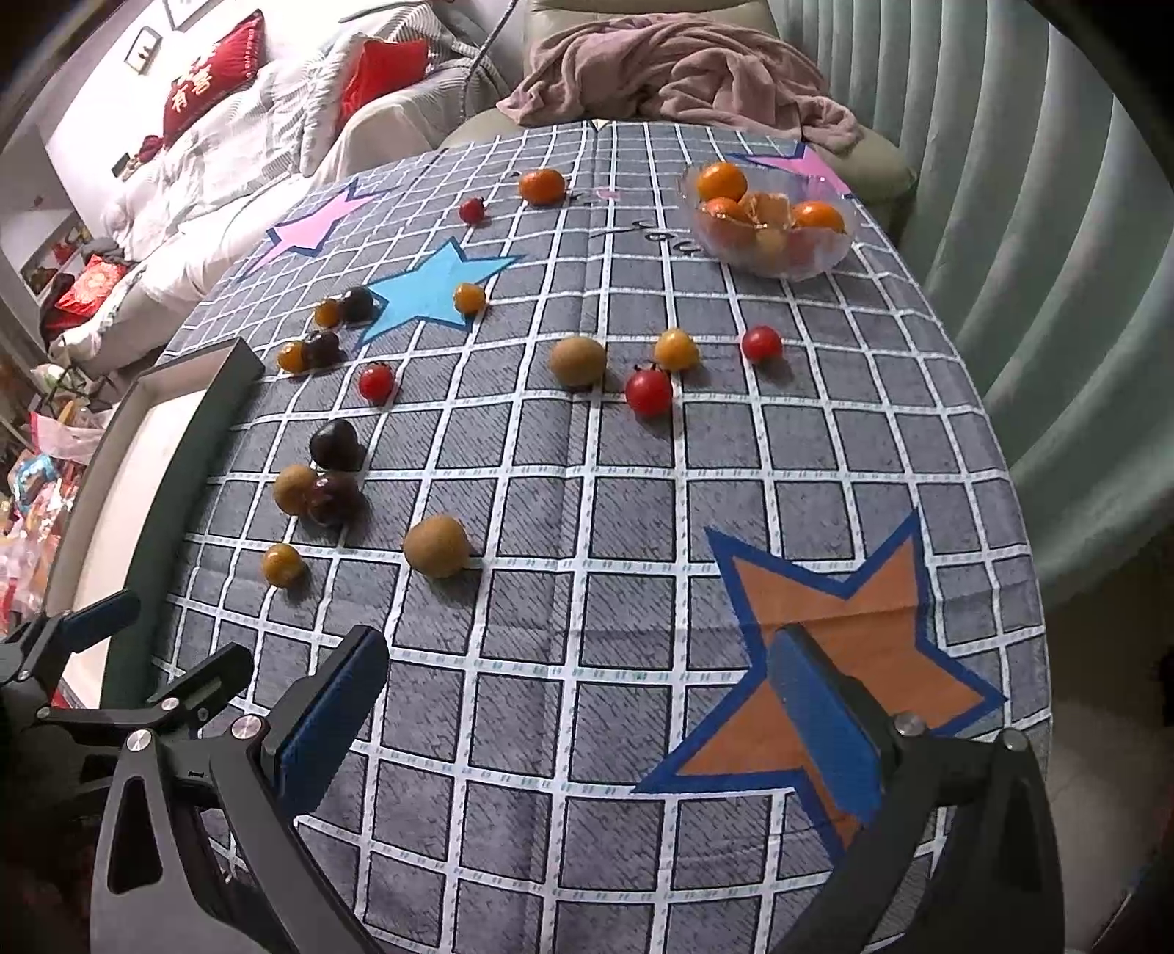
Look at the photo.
Question: If a tape measure were stretched from the red tomato at 650,389 to the blue star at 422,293, which way would it unroll in the image, left or right?
Answer: left

Question: Tap the red tomato at 650,389 on its left side, camera view. Does the red tomato at 650,389 end up farther or closer, relative to the brown fruit at 434,544?
Answer: farther

Question: With y growing downward, would a filter keeping objects whose y is greater than the y of the blue star keep the brown fruit at 434,544?
Answer: yes

Question: Suppose the brown fruit at 434,544 and the blue star were aligned directly in front of the lens, one behind the other. Which would hide the other, the brown fruit at 434,544 or the blue star?
Answer: the brown fruit

Question: After mirroring the image left-to-right, which would appear higher, the red tomato at 650,389 or the brown fruit at 434,544?
Answer: the red tomato

Question: Would the red tomato at 650,389 take up more of the picture if it were relocated to the blue star's position?
Answer: no

